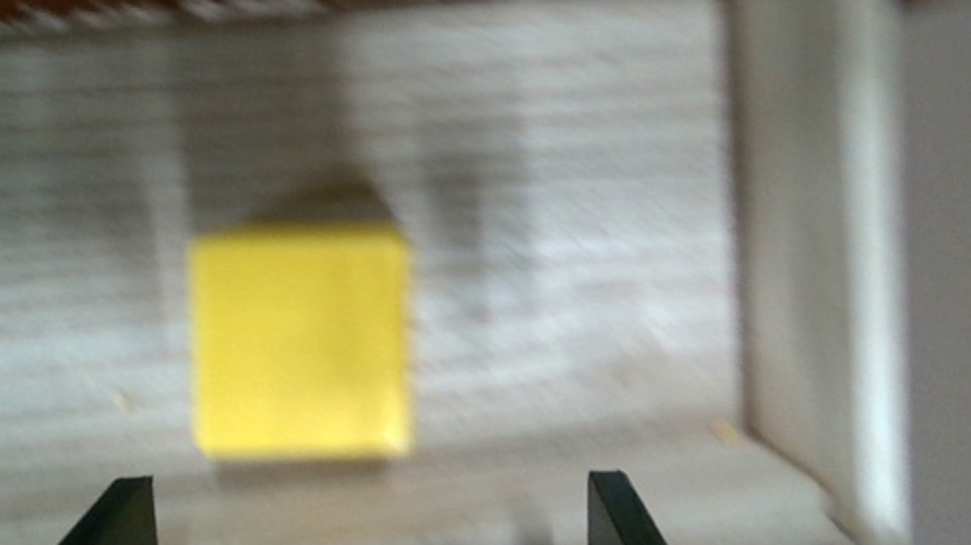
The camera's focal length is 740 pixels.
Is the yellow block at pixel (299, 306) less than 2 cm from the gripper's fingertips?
nope
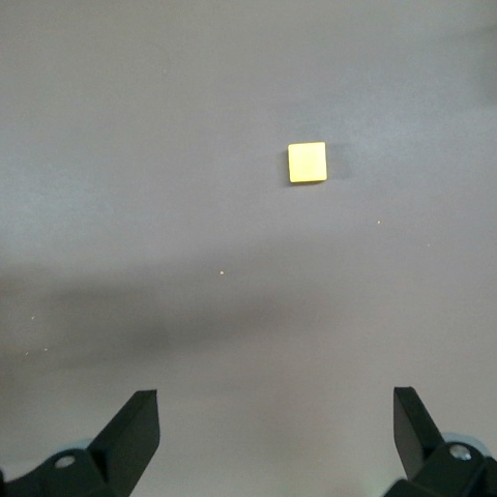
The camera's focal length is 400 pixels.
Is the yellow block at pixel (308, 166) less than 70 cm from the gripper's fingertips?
yep
